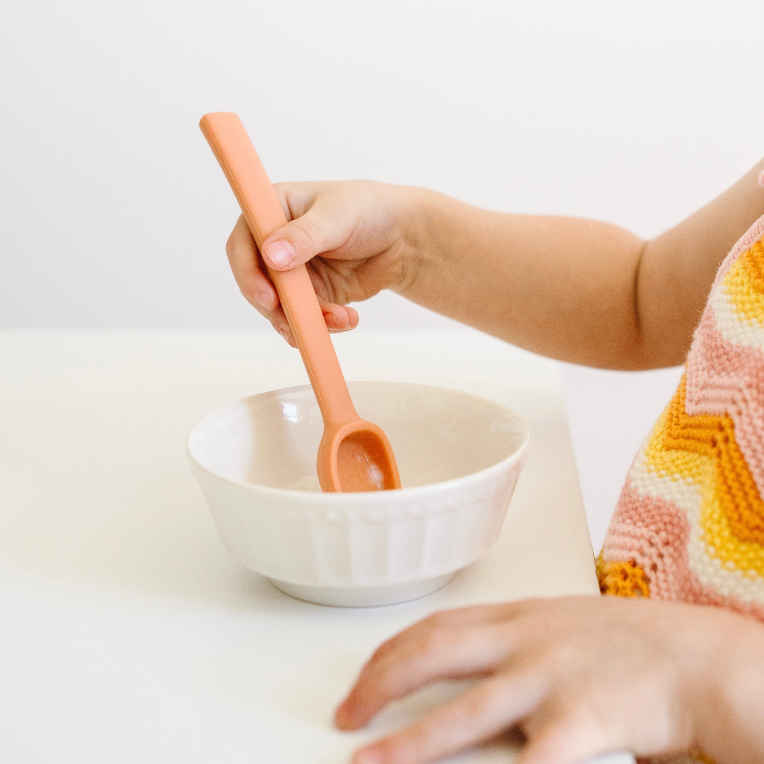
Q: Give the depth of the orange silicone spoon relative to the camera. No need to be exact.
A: roughly 46 cm
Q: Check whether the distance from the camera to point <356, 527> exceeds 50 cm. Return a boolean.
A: false
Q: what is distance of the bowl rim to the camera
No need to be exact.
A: roughly 35 cm
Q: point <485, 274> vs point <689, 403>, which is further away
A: point <485, 274>
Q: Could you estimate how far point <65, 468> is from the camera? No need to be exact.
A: roughly 49 cm
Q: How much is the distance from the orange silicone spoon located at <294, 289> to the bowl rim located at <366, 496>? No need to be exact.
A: roughly 14 cm
